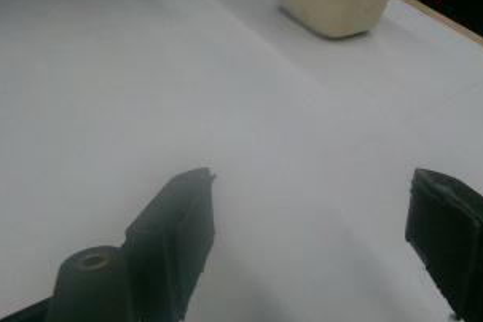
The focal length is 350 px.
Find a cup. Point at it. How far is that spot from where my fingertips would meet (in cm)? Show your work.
Where the fingertips would meet: at (310, 203), depth: about 11.2 cm
Cup: at (332, 13), depth: about 28.5 cm
Forward = object depth - fingertip depth = 28.5 - 11.2 = 17.3 cm
Right of the fingertips: about 3.2 cm
Down from the fingertips: about -14.6 cm
Total distance = sqrt(forward^2 + right^2 + down^2) = sqrt(17.3^2 + 3.2^2 + (-14.6)^2) = 22.9 cm
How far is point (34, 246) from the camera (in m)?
0.130
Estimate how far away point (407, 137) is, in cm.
23.2
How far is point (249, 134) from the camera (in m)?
0.199
